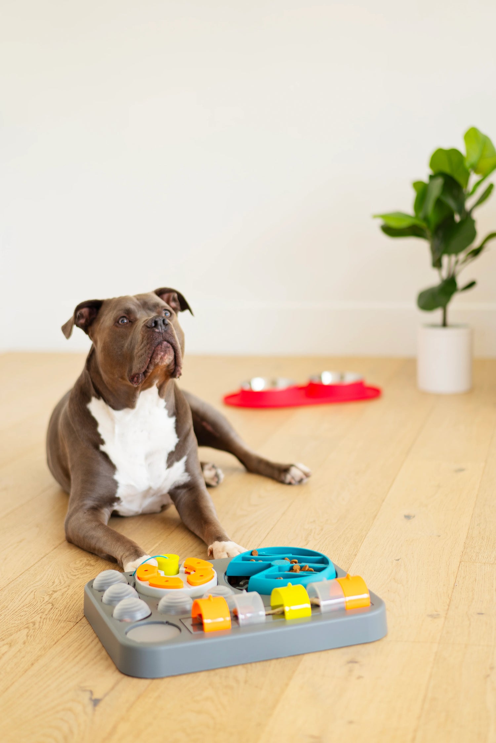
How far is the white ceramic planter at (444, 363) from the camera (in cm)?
363.5
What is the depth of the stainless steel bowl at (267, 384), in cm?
373.6
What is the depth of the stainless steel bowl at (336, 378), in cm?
374.6
